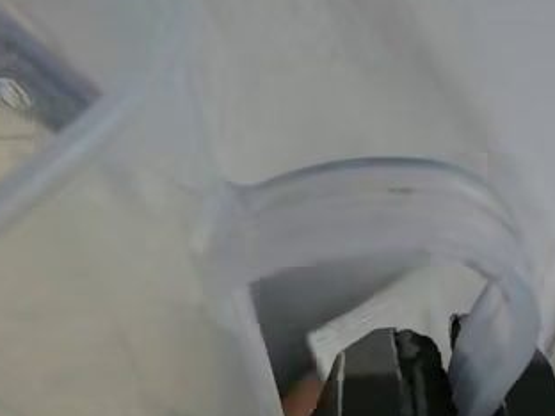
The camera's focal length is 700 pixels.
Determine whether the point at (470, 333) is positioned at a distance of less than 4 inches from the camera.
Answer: yes
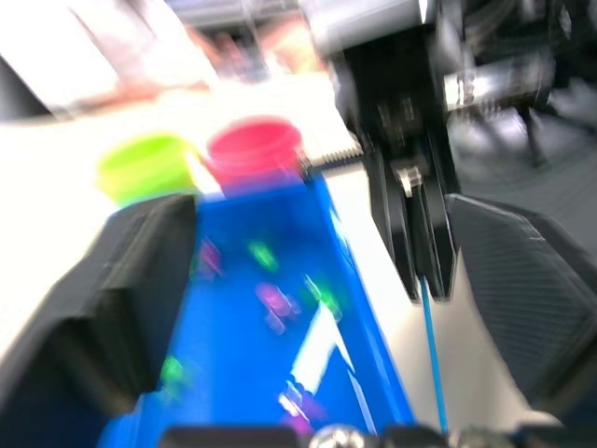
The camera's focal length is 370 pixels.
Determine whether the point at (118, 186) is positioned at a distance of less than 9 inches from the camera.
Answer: no
